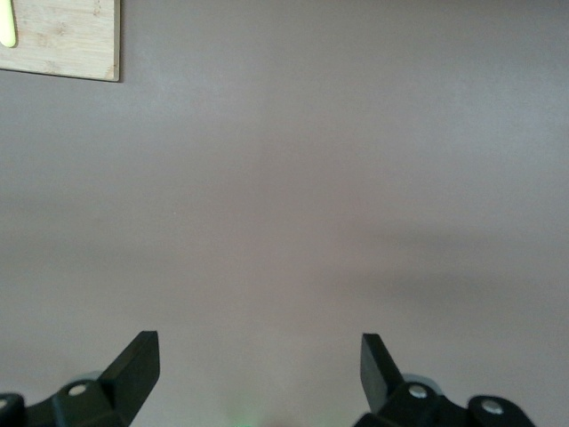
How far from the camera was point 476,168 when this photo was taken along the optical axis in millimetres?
554

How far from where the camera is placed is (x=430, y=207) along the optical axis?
22.46 inches

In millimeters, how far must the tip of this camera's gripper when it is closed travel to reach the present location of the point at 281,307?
466

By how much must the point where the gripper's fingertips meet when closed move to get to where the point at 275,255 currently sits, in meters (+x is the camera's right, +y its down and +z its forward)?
(-0.009, 0.011, 0.434)

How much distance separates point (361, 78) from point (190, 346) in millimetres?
555

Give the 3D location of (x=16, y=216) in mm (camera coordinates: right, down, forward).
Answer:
(-474, 3, 598)

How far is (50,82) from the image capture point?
548 mm

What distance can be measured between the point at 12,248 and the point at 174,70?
0.432 meters

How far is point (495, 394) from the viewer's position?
639mm

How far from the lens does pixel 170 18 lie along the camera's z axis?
522 millimetres

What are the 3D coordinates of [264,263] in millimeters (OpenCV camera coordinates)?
(-39, 85, 601)

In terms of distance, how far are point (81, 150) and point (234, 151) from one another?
0.845 ft

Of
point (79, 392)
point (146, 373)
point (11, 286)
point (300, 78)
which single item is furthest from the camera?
point (11, 286)

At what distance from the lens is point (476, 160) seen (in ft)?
1.811

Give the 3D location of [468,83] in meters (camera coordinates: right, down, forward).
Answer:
(0.282, -0.204, 0.527)

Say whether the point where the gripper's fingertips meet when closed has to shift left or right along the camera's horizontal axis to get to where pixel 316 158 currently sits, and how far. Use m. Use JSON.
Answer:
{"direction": "right", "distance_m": 0.060}

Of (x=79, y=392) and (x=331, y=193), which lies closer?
(x=79, y=392)

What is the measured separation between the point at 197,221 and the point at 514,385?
65.4 centimetres

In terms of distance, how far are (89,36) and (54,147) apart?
0.618 feet

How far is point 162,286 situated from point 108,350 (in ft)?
0.575

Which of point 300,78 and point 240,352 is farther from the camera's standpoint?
point 240,352

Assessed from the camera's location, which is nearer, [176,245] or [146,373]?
[146,373]

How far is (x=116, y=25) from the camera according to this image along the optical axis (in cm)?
51.8

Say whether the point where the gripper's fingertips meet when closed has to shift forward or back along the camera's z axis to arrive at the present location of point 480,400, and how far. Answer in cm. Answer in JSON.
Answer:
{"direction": "back", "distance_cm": 6.6}

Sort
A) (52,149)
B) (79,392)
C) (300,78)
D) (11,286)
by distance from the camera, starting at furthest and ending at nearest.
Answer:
(11,286) > (52,149) > (300,78) > (79,392)

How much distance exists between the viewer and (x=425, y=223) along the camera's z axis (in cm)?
57.6

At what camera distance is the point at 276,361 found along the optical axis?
641mm
